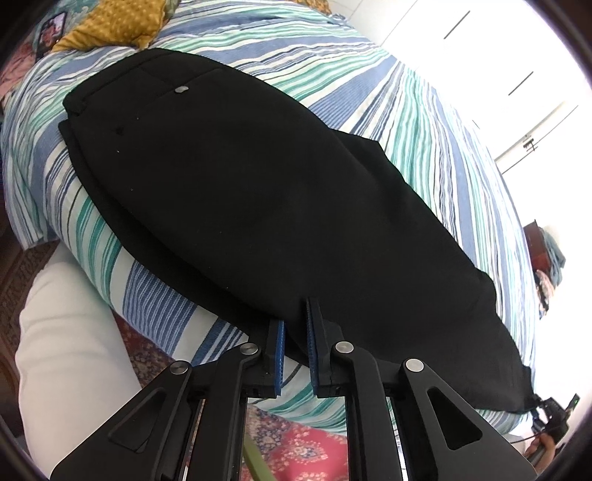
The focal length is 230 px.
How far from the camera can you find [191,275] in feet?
0.366

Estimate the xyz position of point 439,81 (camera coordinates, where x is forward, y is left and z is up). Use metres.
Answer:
(1.372, -1.349, 1.497)

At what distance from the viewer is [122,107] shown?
116 millimetres

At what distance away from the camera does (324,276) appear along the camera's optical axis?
0.144 meters

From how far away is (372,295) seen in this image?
158 mm

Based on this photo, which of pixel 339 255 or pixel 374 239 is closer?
pixel 339 255

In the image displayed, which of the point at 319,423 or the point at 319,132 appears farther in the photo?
the point at 319,132

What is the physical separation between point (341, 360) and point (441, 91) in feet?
7.984

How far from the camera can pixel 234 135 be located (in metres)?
0.142

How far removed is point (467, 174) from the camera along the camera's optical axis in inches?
17.59

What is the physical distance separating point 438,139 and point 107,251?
25.49 inches

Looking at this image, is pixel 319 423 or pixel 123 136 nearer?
pixel 123 136

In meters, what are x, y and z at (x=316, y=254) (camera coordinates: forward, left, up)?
(0.147, -0.015, -0.006)

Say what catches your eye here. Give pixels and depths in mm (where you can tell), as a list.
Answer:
- striped bed (425, 110): 541 mm
- yellow cushion (114, 26)
- red patterned rug (303, 447)

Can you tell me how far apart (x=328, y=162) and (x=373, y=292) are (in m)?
0.109

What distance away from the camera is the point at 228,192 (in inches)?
5.02

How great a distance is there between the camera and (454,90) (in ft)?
4.407

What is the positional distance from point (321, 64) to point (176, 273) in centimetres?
45.8
